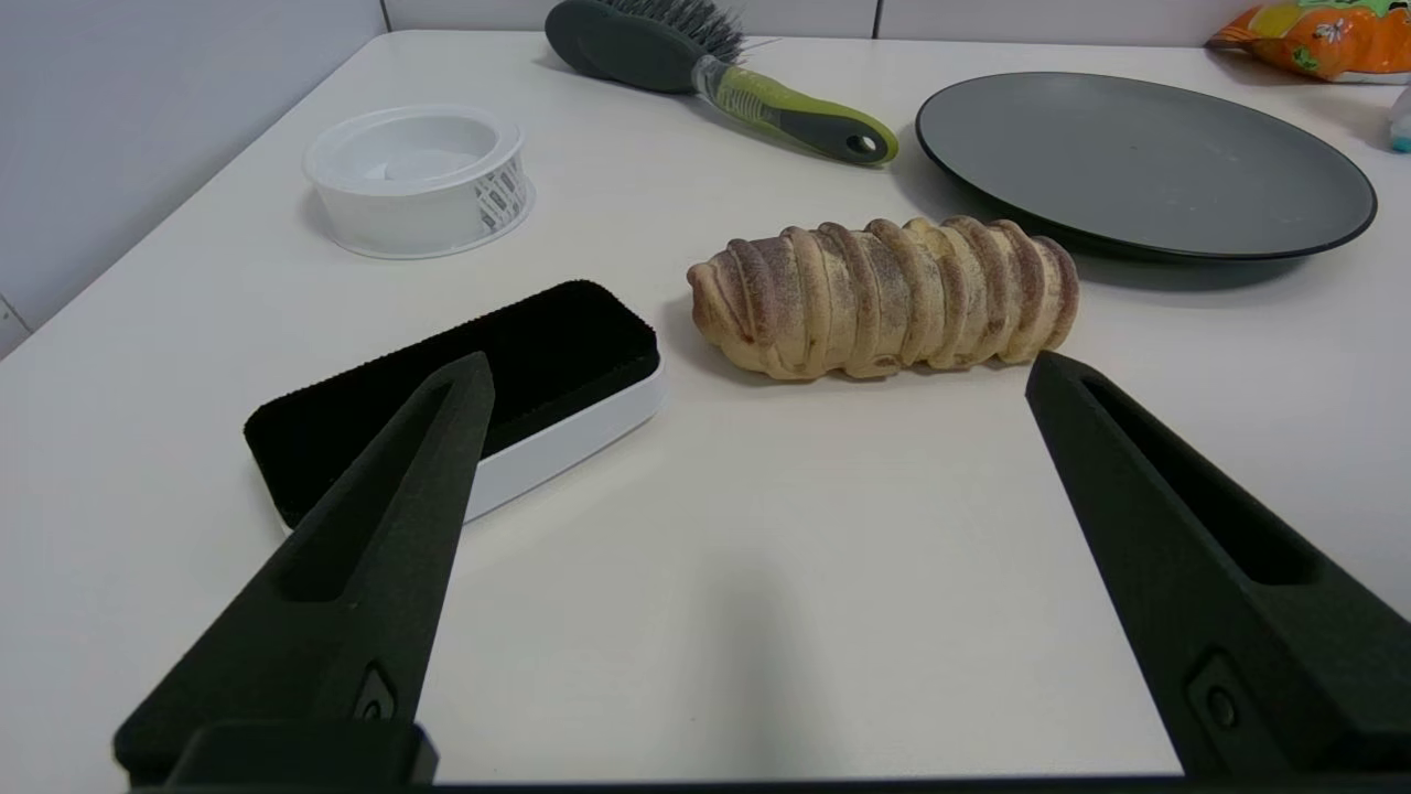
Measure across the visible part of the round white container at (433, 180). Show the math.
Actual span ≈ 9.0 cm
Edges: (322, 199), (519, 162)
Apparent span = sqrt((519 - 322)^2 + (199 - 162)^2) = 200 px
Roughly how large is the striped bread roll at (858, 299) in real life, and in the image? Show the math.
Actual span ≈ 14.2 cm
Edges: (693, 310), (1077, 285)
Apparent span = sqrt((1077 - 693)^2 + (310 - 285)^2) = 385 px
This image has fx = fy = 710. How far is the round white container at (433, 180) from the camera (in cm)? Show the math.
Depth = focal length * actual span / apparent span = 710 * 9.0 / 200 = 31.9 cm
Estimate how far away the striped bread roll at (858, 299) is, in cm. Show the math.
Depth = focal length * actual span / apparent span = 710 * 14.2 / 385 = 26.2 cm
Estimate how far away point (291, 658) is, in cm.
6.6
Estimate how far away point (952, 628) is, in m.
0.196
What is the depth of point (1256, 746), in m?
0.071
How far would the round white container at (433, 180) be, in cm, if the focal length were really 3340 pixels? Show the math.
Depth = focal length * actual span / apparent span = 3340 * 9.0 / 200 = 150.3 cm
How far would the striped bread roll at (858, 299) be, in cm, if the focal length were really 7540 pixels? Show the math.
Depth = focal length * actual span / apparent span = 7540 * 14.2 / 385 = 278.1 cm
